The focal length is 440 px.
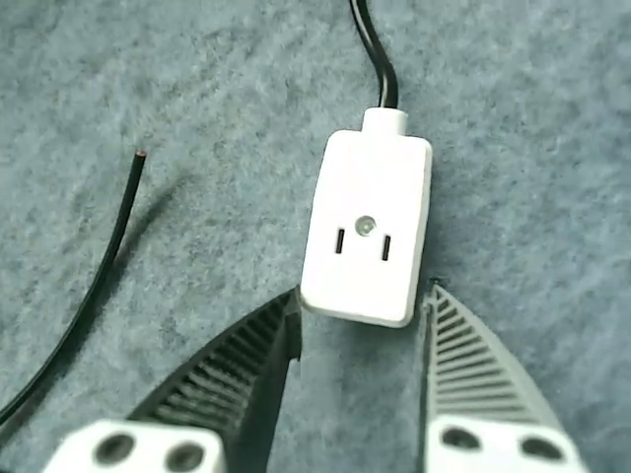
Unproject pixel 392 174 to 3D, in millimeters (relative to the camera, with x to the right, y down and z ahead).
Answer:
(19, -15, 111)

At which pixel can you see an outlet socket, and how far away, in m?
(367,237), 0.111 m

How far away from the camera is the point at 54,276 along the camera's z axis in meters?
0.15

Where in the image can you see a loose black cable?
(109,247)

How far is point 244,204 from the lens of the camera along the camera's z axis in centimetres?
14.0

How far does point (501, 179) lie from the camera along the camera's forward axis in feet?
0.41

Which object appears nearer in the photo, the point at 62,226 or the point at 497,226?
the point at 497,226

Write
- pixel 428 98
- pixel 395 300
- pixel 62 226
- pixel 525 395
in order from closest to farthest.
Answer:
pixel 525 395, pixel 395 300, pixel 428 98, pixel 62 226

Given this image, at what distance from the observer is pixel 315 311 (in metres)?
0.11

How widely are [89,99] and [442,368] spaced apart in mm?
143

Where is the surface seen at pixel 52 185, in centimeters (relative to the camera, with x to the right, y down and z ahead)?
(-9.1, -1.7, 15.5)

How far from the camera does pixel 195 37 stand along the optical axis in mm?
148

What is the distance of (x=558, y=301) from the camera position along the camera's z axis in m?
0.12

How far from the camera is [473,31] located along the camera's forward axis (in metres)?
0.13

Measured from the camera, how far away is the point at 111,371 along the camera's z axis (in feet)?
0.47

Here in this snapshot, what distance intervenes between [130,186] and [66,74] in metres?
0.05

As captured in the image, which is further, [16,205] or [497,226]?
[16,205]

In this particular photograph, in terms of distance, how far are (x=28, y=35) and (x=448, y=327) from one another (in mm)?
176

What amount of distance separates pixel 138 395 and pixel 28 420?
4.3cm
